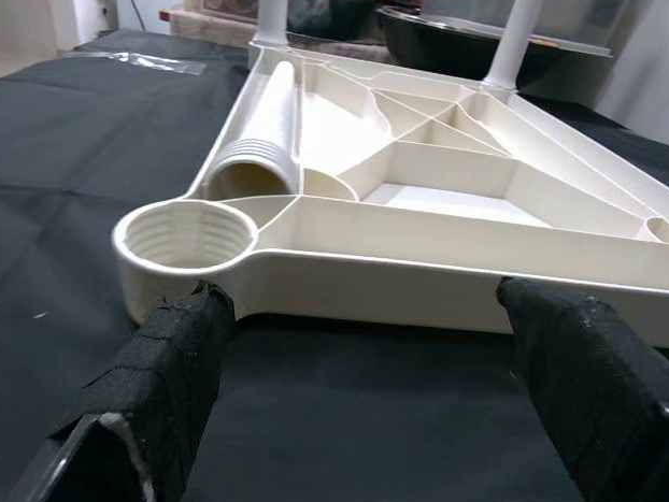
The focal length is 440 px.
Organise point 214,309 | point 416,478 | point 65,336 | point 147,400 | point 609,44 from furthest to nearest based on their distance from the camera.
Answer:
point 609,44
point 65,336
point 416,478
point 214,309
point 147,400

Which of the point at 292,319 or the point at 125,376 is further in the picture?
the point at 292,319

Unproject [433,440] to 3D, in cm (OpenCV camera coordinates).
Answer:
(3.5, 6.8, 15.6)

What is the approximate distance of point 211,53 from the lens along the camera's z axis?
2.160 ft

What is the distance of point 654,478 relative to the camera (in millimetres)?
60

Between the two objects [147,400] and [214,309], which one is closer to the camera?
[147,400]

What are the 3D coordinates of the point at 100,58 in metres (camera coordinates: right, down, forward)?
(-0.288, -0.237, 0.539)

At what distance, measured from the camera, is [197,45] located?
68.7 centimetres

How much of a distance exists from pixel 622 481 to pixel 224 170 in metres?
0.19

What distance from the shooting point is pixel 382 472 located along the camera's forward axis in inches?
5.59

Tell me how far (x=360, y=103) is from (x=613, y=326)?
15.55 inches

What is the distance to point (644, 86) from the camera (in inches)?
27.84

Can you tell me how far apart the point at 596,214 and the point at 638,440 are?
258 mm

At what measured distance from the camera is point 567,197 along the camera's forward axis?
0.29m

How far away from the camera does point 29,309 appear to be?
0.18 metres

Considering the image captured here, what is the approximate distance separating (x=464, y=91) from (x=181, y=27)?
0.61 meters

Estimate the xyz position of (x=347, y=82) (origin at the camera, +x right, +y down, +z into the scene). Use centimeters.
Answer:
(1.4, -17.3, 44.7)

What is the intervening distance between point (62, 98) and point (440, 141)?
1.125ft

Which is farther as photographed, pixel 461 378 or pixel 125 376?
pixel 461 378

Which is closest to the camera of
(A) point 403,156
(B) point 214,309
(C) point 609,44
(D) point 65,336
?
(B) point 214,309

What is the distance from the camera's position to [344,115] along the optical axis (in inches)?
17.61

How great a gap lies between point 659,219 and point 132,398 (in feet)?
0.98

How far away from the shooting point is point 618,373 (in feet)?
0.21
